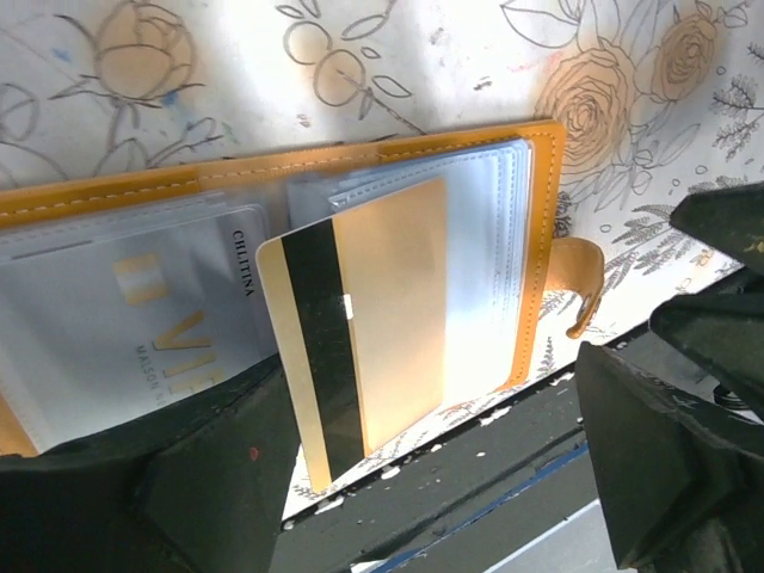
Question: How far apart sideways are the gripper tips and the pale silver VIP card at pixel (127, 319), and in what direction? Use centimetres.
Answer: 7.3 cm to the left

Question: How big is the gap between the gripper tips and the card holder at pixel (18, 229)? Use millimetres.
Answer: 102 mm

